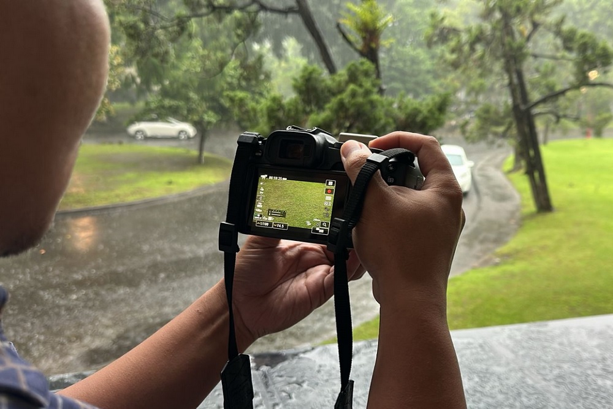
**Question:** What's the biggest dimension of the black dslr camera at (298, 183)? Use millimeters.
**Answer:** 136 millimeters

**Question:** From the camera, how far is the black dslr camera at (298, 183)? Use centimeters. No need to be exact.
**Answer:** 41 centimeters

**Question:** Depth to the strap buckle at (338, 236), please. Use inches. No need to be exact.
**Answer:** 14 inches

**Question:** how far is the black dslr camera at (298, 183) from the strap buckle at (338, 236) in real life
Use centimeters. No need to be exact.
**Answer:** 6 centimeters

